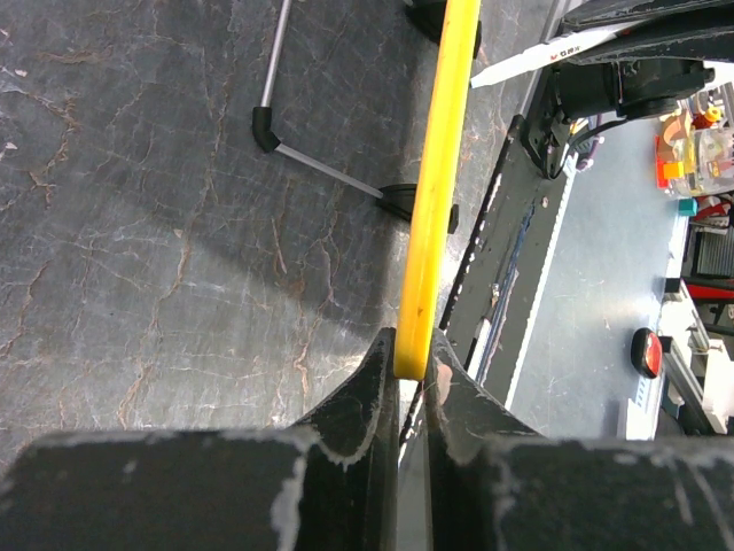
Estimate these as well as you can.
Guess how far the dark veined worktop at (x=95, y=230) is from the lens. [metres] 0.239 m
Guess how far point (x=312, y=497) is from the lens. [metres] 0.033 m
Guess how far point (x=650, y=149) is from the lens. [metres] 0.775 m
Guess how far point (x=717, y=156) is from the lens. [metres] 0.791 m
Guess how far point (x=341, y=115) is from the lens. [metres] 0.336 m
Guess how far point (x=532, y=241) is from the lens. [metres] 0.503 m
